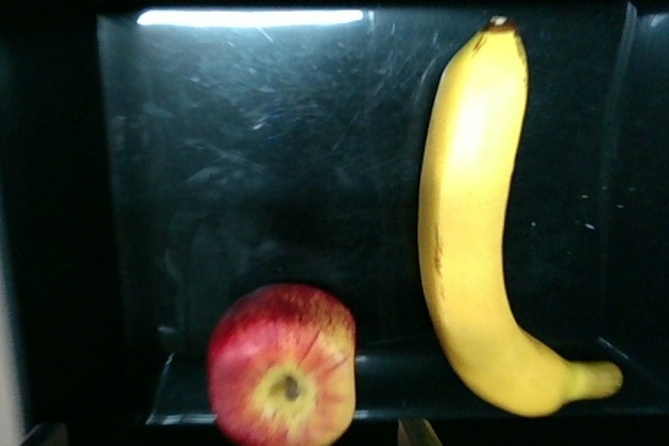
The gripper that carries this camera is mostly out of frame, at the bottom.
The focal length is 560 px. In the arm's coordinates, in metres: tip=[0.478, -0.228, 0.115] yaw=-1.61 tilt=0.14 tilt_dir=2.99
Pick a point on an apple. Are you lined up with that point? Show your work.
Apple: pixel (283, 371)
Going straight down, the gripper lands at: (247, 346)
Error right in the picture ~ 0.013 m
Error up in the picture ~ -0.009 m
Picture right, in the arm's axes = (cos(yaw), sin(yaw)) = (cos(-1.61), sin(-1.61)) = (-0.039, -0.999)
Picture up, in the arm's axes = (-sin(yaw), cos(yaw)) = (0.999, -0.039)
Move = error right * picture right + error up * picture up = 0.013 * (-0.039, -0.999) + (-0.009) * (0.999, -0.039) = (-0.009, -0.013) m
New position = tip + move = (0.478, -0.228) + (-0.009, -0.013) = (0.469, -0.241) m
Distance to move = sqrt((-0.009)**2 + (-0.013)**2) = 0.016 m
Lined up (within 0.02 m)? 0.016 < 0.02, so yes
